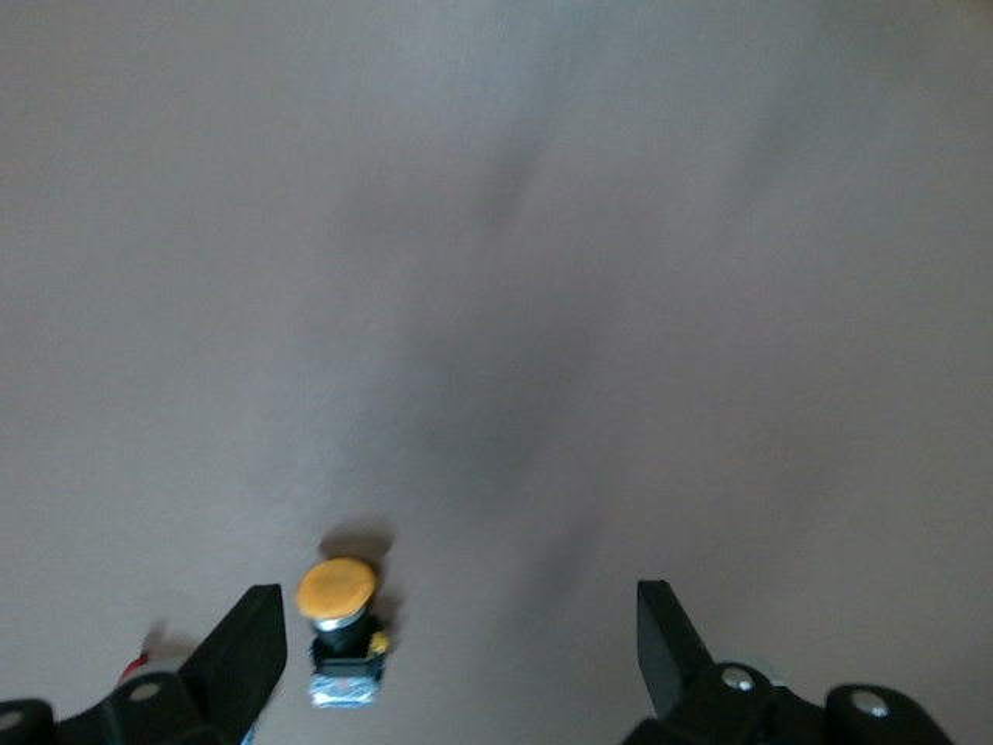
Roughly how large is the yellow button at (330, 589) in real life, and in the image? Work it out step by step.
Physical size ≈ 3.7 cm
Edge pixels: (297, 594), (374, 583)
Size in pixels = √((374 - 297)² + (594 - 583)²) = 78 px
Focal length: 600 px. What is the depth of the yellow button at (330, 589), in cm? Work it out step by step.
Depth = focal length · physical size / size in pixels = 600 · 3.7 / 78 = 28.5 cm
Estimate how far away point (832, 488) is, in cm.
30.0
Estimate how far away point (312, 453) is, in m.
0.296
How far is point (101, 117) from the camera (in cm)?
23.9
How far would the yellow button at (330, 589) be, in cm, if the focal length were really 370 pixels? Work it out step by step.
Depth = focal length · physical size / size in pixels = 370 · 3.7 / 78 = 17.6 cm
